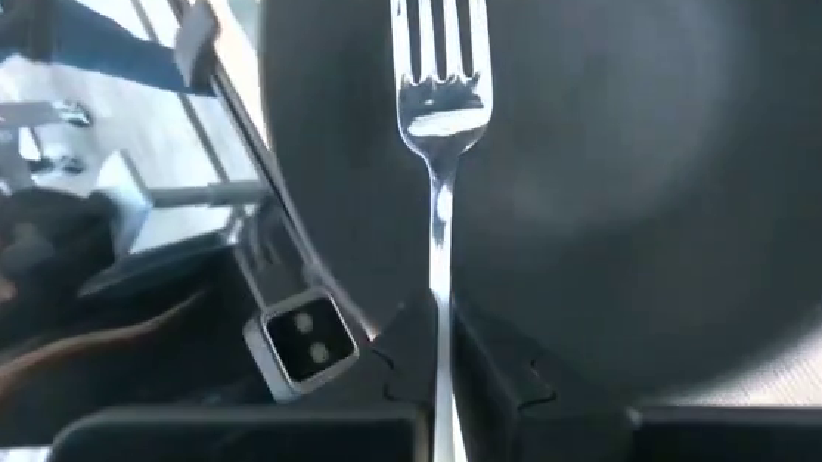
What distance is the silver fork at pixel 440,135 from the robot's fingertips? ~40 millimeters.
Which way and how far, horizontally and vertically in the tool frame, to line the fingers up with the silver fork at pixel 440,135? Left: 1 millimeter, up: 37 millimeters.
